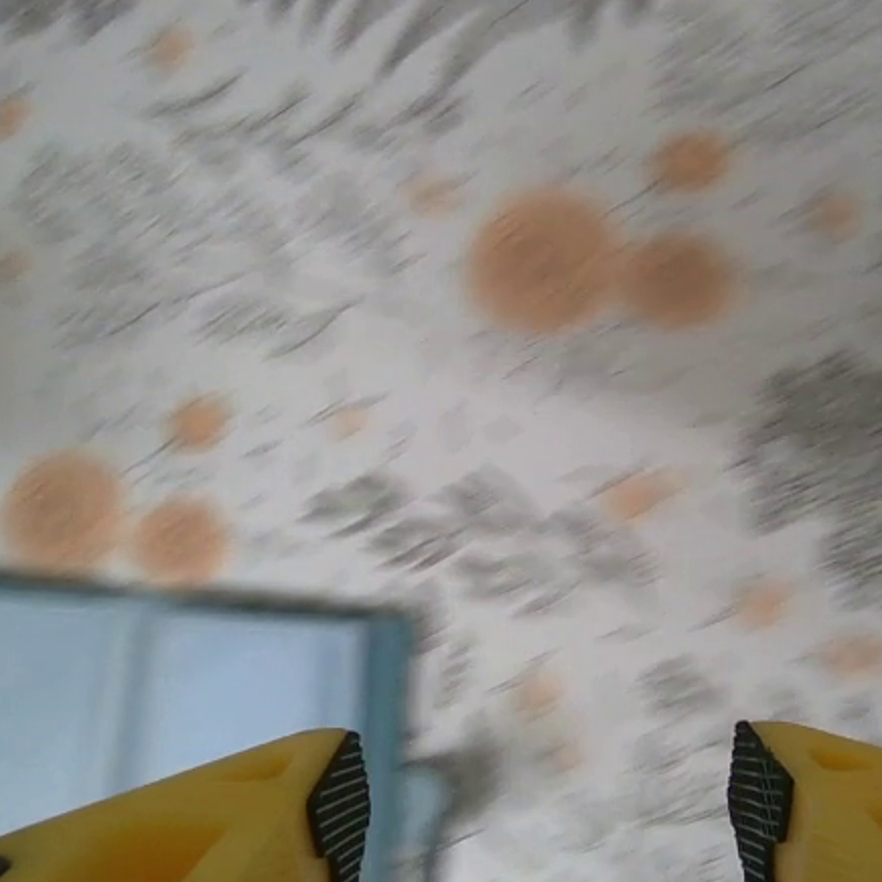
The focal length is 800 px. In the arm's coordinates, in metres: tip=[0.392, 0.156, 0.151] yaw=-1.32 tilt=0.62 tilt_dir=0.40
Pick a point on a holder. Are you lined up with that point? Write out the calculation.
Holder: at (130, 726)
Going straight down, the gripper lands at: (595, 666)
Offset right in the image ~ -0.136 m
Offset up in the image ~ -0.016 m
Image right, in the arm's axes = (cos(yaw), sin(yaw)) = (cos(-1.32), sin(-1.32)) = (0.248, -0.969)
Image up, in the arm's axes = (-sin(yaw), cos(yaw)) = (0.969, 0.248)
Move = offset right * image right + offset up * image up = -0.136 * (0.248, -0.969) + (-0.016) * (0.969, 0.248) = (-0.049, 0.128) m
Target = tip + move = (0.392, 0.156) + (-0.049, 0.128) = (0.343, 0.284) m
Length of the move = sqrt((-0.049)**2 + 0.128**2) = 0.137 m
Lined up (within 0.02 m)? 0.137 >= 0.02, so no
